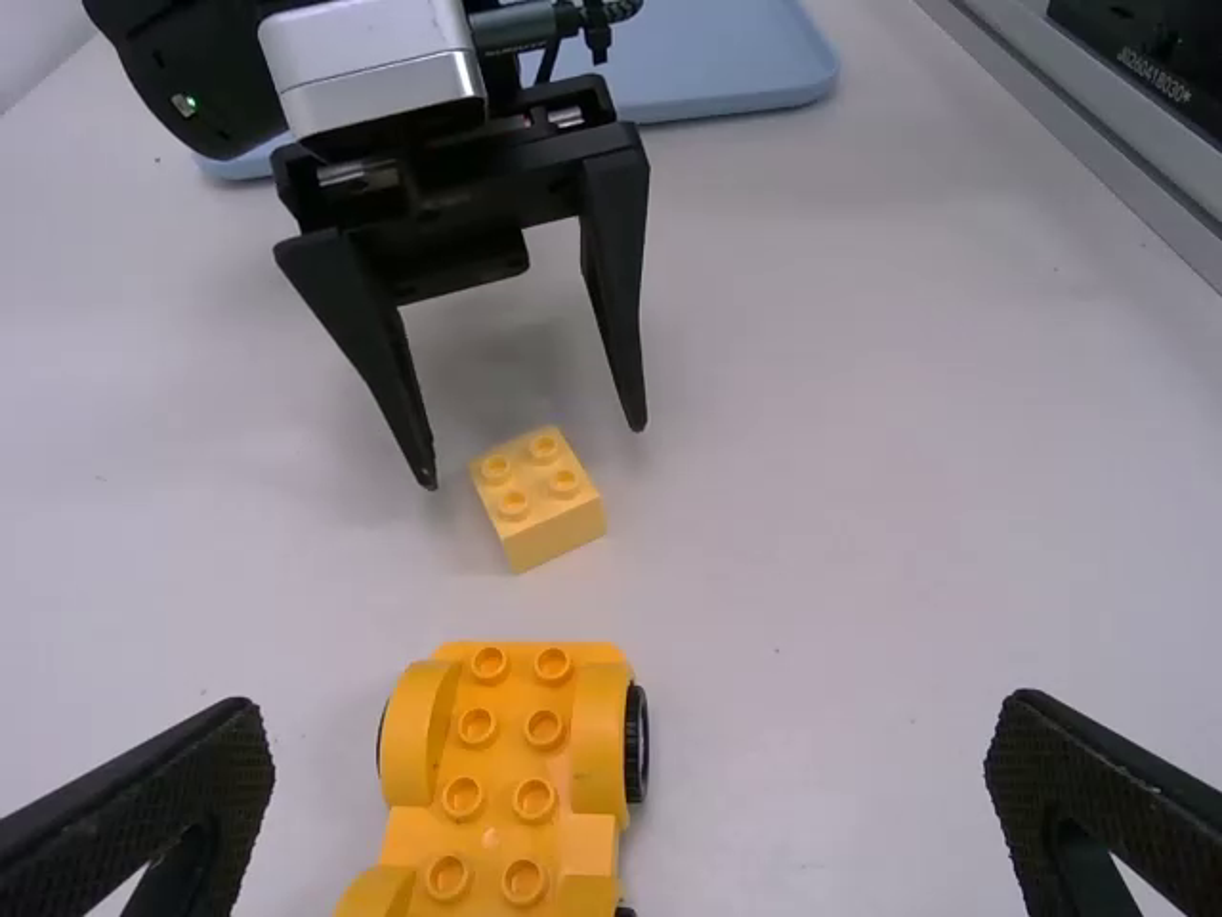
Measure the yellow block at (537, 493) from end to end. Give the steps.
True span ≈ 4.1 cm
Endpoints: (513, 440), (564, 551)
Span in pixels = √((564 − 513)² + (551 − 440)²) = 122 px
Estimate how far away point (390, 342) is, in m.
0.209
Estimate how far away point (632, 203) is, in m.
0.211
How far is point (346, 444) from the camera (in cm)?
27.6
